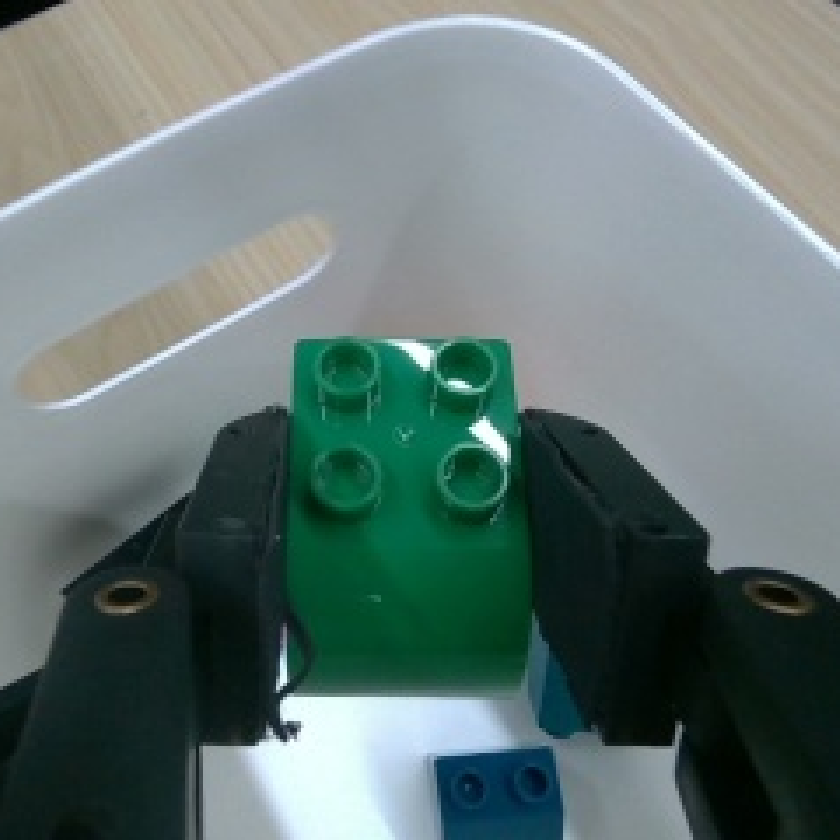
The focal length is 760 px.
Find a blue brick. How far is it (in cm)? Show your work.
Location: (495, 785)
Edge pixels: (439, 792), (558, 792)
Size in the image = 558 - 439 = 119 px
Physical size ≈ 3.0 cm
Depth = focal length · physical size / size in the image = 760 · 3.0 / 119 = 19.2 cm
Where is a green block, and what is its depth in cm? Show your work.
Location: (407, 526)
Edge pixels: (409, 341), (409, 691)
Size in the image = 691 - 341 = 350 px
Physical size ≈ 4.4 cm
Depth = focal length · physical size / size in the image = 760 · 4.4 / 350 = 9.6 cm
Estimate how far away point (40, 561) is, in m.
0.217
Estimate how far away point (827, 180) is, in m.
0.306
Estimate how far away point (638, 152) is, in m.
0.143
